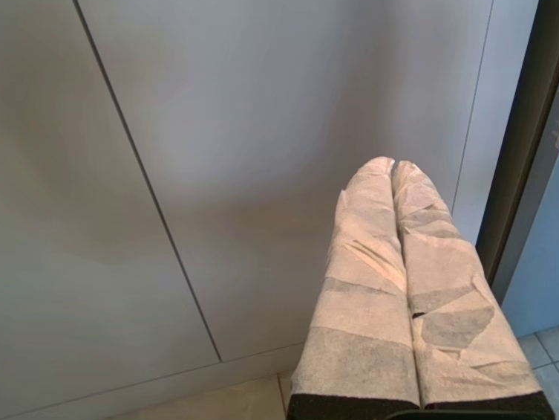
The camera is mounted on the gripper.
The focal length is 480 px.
Query: what depth is the spot at pixel x=121, y=349 at
A) 586 millimeters
B) 893 millimeters
Result: B) 893 millimeters
Query: Depth reading at the spot at pixel x=241, y=120?
A) 433 millimeters
B) 615 millimeters
Result: B) 615 millimeters
Query: What's the distance to the spot at pixel x=58, y=309 from the camera position?
A) 365 millimeters
B) 783 millimeters
Result: B) 783 millimeters
Query: In terms of distance to the camera, which is greater: the spot at pixel x=275, y=357 or the spot at pixel x=173, y=85?
A) the spot at pixel x=173, y=85
B) the spot at pixel x=275, y=357
Result: B) the spot at pixel x=275, y=357
